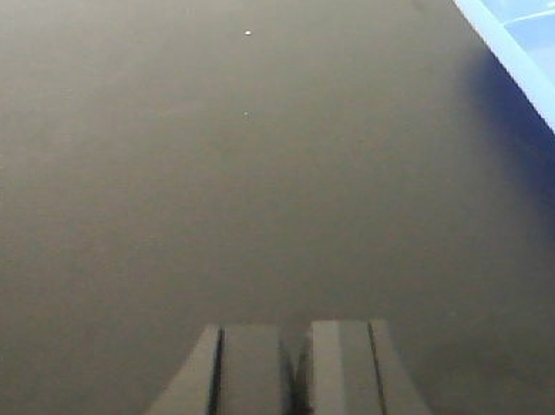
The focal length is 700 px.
Prompt: Out of the spot at pixel (320,337) and the spot at pixel (114,242), which is closer in? Return JSON.
Response: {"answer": "spot at pixel (320,337)"}

Prompt: I'd like the distance from the camera to the spot at pixel (43,94). Use inches. No need to be exact. Return JSON.
Response: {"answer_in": 20}

Prompt: The spot at pixel (178,304) is how far from the camera (inches)? No need to be exact. Return JSON.
Response: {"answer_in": 12}

Prompt: Camera-wise, the spot at pixel (57,391) or the spot at pixel (525,132), which is closer? Return JSON.
Response: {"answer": "spot at pixel (57,391)"}

Prompt: How far back from the lens is the spot at pixel (76,387) (inches)? No need to be exact. Return JSON.
Response: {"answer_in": 11}

Prompt: how far the spot at pixel (114,242) from the spot at pixel (76,387)
Use inches. No need to be exact. Return JSON.
Response: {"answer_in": 3}

